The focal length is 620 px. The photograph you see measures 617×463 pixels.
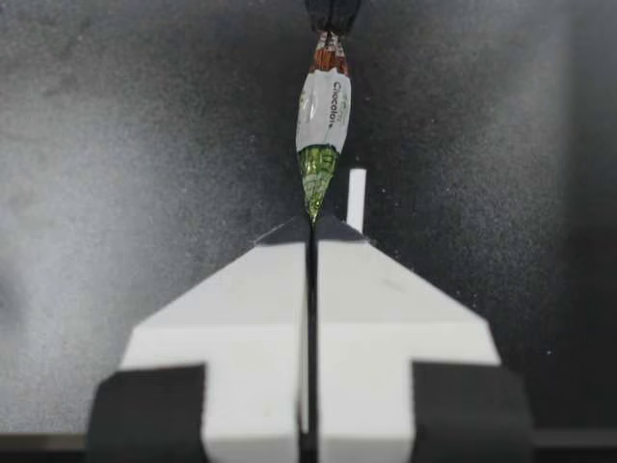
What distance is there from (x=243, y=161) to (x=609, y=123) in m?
0.228

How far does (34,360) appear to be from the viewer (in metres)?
0.345

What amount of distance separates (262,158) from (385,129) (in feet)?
0.254

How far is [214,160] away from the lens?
37.3 centimetres

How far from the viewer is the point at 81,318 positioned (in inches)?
13.78

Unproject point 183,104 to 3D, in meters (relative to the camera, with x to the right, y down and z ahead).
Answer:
(-0.076, -0.084, 0.381)

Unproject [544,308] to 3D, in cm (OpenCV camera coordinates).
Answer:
(13.7, 3.9, 35.2)

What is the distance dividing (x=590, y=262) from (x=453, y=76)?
0.461 ft

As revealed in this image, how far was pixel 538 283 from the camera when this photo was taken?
14.00 inches

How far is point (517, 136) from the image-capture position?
14.85 inches

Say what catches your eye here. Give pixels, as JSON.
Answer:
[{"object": "candy", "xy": [323, 130]}]

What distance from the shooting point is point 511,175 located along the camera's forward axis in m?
0.371

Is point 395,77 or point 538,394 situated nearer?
point 538,394

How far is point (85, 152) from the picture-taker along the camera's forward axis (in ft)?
1.226

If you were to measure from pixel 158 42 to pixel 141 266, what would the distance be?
0.145m

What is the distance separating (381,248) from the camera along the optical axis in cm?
36.0
